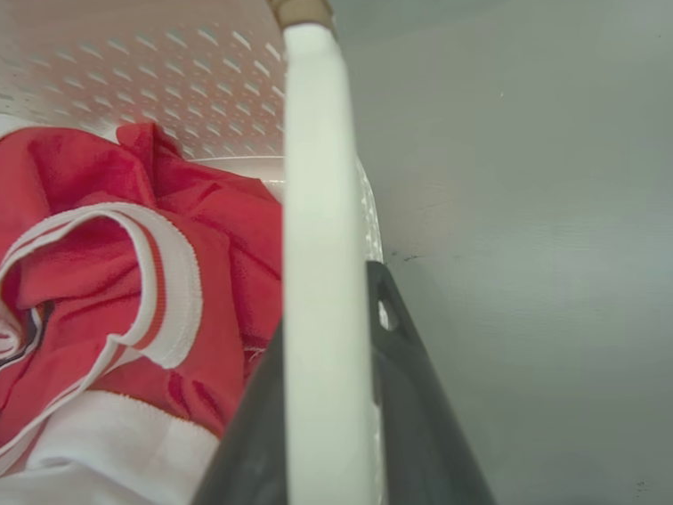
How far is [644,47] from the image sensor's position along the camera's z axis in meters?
0.348

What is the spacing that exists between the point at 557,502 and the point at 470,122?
321 millimetres

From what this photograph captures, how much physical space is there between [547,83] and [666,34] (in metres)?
0.098

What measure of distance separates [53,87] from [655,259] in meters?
0.403

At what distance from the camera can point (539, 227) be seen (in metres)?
0.361

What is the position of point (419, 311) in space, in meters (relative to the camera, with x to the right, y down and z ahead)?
(0.074, 0.052, 0.385)

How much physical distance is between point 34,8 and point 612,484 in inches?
17.40

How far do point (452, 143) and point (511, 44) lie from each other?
103 millimetres

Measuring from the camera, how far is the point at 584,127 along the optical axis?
1.170 feet

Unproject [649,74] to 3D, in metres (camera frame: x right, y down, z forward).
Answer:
(0.256, -0.146, 0.344)

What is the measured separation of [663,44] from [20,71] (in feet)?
1.444

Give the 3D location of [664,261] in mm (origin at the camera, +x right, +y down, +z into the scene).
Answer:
(254, 7, 323)

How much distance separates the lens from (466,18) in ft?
1.319

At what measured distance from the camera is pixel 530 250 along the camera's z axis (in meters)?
0.362

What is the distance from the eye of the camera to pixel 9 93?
0.208 m

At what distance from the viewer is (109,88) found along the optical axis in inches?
8.02

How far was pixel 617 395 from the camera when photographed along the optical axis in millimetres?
322

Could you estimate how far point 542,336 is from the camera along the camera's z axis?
1.143 ft
